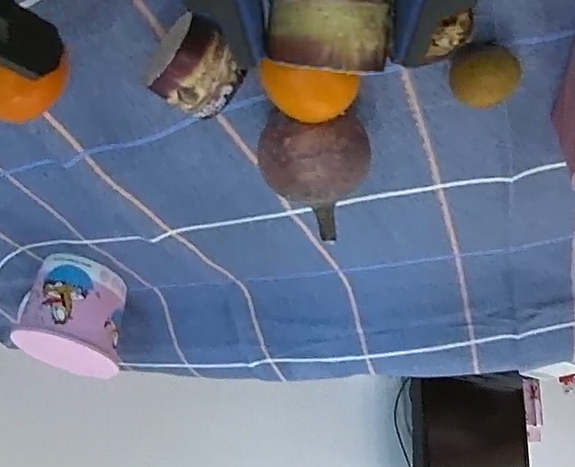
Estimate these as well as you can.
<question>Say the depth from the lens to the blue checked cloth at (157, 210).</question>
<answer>305 mm</answer>
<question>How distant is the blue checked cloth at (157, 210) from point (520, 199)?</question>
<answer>225 mm</answer>
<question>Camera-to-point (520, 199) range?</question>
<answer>264 mm</answer>
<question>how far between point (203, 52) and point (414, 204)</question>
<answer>162 mm</answer>
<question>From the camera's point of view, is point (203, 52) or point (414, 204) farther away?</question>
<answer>point (414, 204)</answer>
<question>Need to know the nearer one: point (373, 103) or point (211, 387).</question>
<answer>point (373, 103)</answer>
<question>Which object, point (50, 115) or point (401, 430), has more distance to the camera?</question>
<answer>point (401, 430)</answer>
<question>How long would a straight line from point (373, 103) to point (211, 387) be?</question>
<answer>1165 mm</answer>
